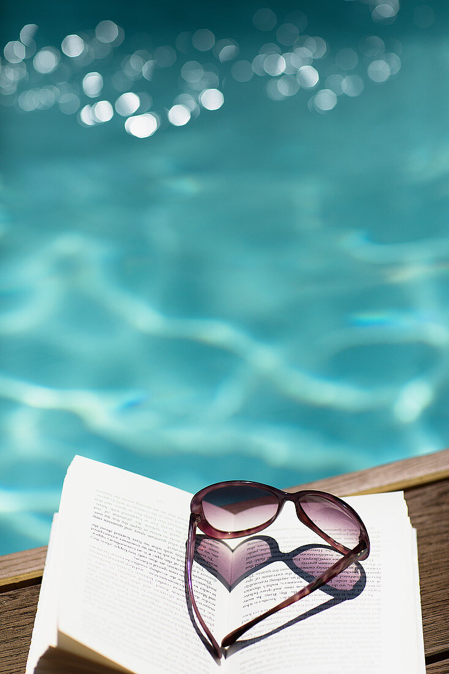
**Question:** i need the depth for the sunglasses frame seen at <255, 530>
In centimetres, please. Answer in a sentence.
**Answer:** Looking through the camera, the sunglasses frame seen at <255, 530> is about 77.5 centimeters away.

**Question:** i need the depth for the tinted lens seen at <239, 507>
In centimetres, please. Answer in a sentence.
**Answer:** Looking through the camera, the tinted lens seen at <239, 507> is about 79.5 centimeters away.

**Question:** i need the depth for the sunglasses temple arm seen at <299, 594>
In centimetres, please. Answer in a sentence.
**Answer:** Looking through the camera, the sunglasses temple arm seen at <299, 594> is about 72.1 centimeters away.

